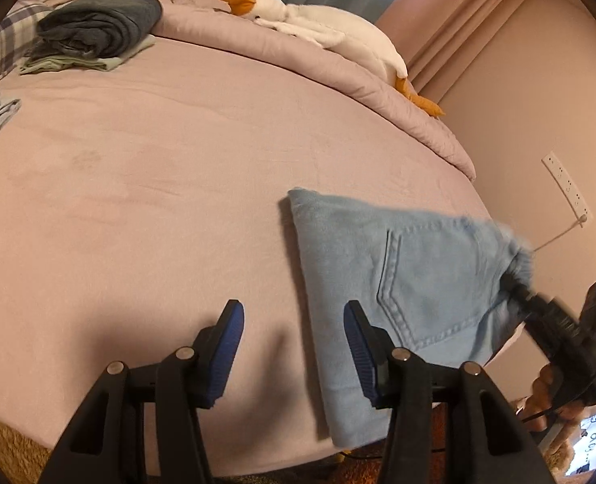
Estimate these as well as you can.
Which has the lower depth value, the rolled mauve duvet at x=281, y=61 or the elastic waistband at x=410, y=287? elastic waistband
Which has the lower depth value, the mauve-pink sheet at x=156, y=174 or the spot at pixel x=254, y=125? mauve-pink sheet at x=156, y=174
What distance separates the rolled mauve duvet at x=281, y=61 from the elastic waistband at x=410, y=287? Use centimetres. 56.9
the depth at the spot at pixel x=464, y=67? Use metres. 1.071
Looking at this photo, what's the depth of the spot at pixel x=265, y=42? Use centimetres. 44.0
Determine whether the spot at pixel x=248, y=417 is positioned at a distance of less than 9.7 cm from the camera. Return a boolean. False
